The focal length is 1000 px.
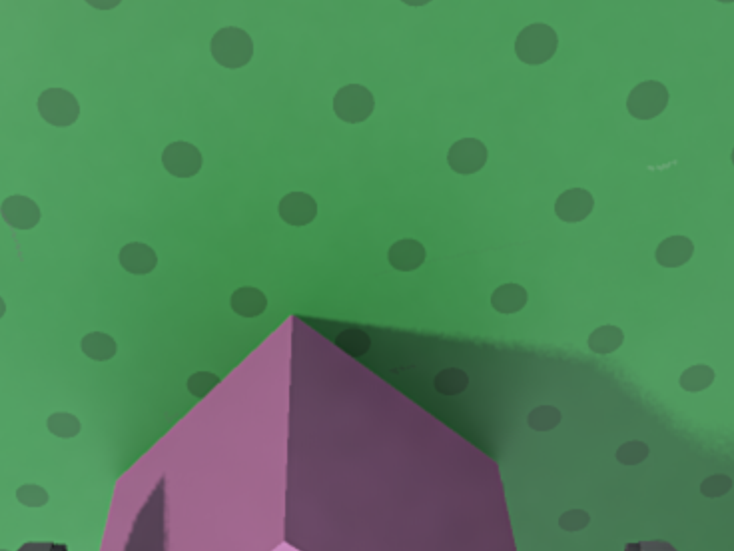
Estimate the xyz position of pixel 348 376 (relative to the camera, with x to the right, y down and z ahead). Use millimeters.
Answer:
(-3, 13, 132)

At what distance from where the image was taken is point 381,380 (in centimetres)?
13.9

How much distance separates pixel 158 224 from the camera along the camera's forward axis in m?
0.125

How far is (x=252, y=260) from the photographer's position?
0.420 ft

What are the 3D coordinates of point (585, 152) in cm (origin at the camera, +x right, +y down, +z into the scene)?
(2.6, -1.5, 12.2)

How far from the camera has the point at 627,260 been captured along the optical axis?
0.428 feet

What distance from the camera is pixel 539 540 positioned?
15.7cm

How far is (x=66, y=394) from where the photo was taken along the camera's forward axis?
0.138 metres

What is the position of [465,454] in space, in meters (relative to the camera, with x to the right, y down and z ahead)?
(0.014, 0.025, 0.142)

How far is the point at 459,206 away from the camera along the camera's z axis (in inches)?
4.93

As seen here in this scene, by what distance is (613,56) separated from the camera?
116 mm

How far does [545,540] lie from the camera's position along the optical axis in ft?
0.516
